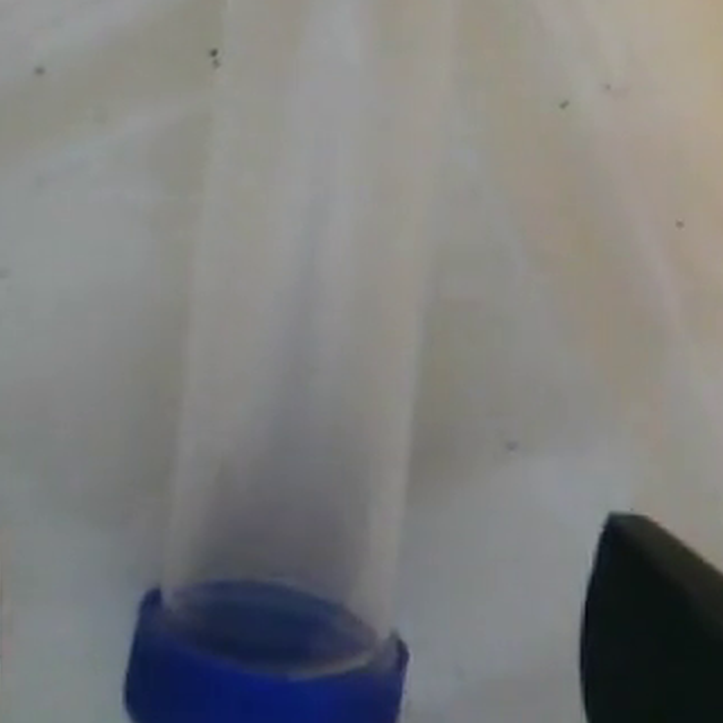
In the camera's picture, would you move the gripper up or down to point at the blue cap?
down
